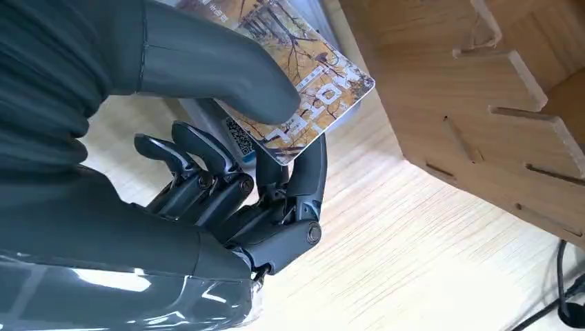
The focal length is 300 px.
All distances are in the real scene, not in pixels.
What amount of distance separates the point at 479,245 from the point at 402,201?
0.389 ft

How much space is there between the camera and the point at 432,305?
11.85 inches

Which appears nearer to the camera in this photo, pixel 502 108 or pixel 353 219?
pixel 502 108

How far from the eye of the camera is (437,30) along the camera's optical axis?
11.6 cm

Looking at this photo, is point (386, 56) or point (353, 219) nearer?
point (386, 56)

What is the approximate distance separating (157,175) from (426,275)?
0.25 m

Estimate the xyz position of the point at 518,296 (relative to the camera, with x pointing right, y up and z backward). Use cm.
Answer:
(26.5, -15.1, -34.8)

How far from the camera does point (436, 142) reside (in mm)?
162

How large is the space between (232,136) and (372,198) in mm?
120

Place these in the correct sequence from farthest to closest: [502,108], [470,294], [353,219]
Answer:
[470,294] → [353,219] → [502,108]

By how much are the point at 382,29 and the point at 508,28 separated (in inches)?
2.44

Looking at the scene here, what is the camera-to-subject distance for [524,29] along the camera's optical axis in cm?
14.8

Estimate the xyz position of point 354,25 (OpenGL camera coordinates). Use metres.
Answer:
(0.037, 0.085, -0.177)

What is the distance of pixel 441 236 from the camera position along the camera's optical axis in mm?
266

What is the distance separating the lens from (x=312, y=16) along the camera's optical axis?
167 millimetres

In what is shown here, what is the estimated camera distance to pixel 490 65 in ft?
0.33

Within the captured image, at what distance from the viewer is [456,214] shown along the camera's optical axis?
10.31 inches

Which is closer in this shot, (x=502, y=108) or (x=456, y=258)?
(x=502, y=108)

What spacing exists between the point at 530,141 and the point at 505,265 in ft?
0.92

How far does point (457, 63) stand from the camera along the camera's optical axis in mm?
115

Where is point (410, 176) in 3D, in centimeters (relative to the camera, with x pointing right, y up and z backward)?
(9.0, -0.7, -23.0)

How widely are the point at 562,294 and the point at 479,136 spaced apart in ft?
1.19

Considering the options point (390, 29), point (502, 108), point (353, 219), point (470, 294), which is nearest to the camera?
point (502, 108)
